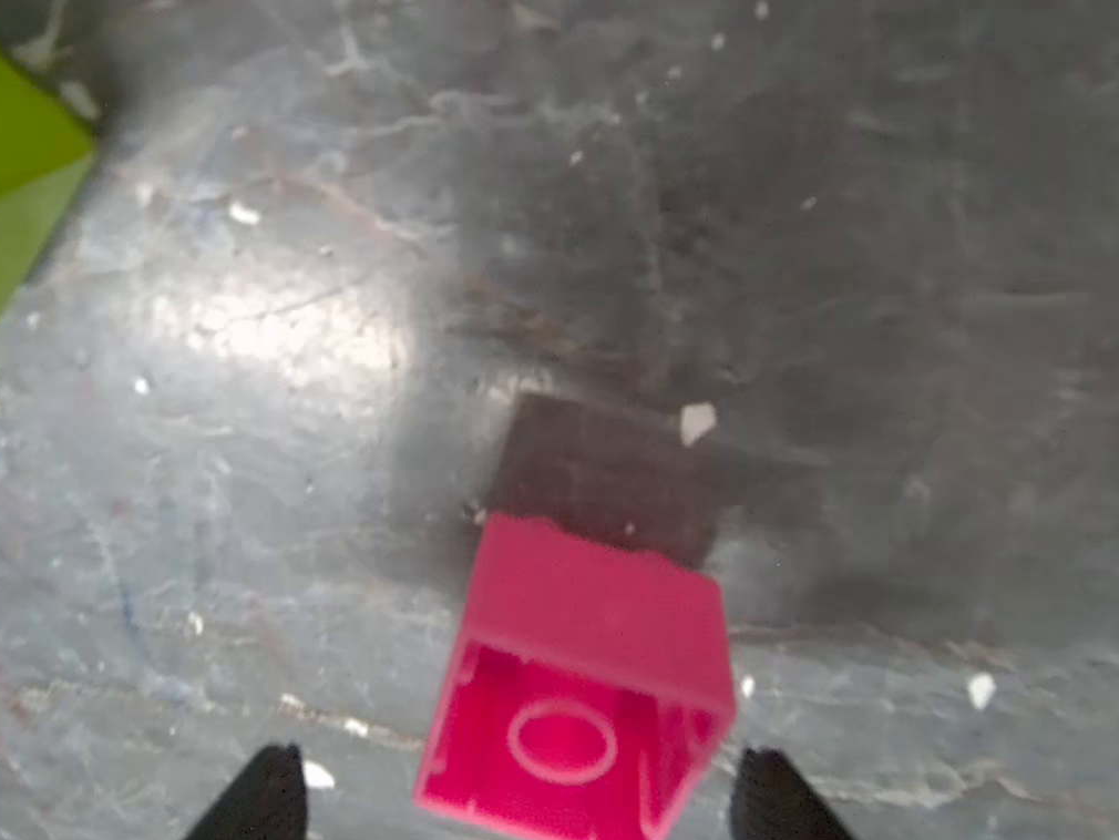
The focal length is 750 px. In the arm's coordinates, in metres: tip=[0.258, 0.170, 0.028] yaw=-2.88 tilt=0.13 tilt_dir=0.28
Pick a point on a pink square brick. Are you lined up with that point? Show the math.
Pink square brick: pixel (583, 703)
Spot straight below the gripper: (538, 783)
Offset right in the image ≈ 0.005 m
Offset up in the image ≈ 0.010 m
Image right, in the arm's axes = (cos(yaw), sin(yaw)) = (cos(-2.88), sin(-2.88)) = (-0.966, -0.259)
Image up, in the arm's axes = (-sin(yaw), cos(yaw)) = (0.259, -0.966)
Move = offset right × image right + offset up × image up = 0.005 × (-0.966, -0.259) + 0.010 × (0.259, -0.966) = (-0.002, -0.011) m
Goal = tip + move = (0.258, 0.170) + (-0.002, -0.011) = (0.256, 0.159) m
Length of the move = √((-0.002)² + (-0.011)²) = 0.011 m
Lined up (within 0.02 m)? 0.011 < 0.02, so yes
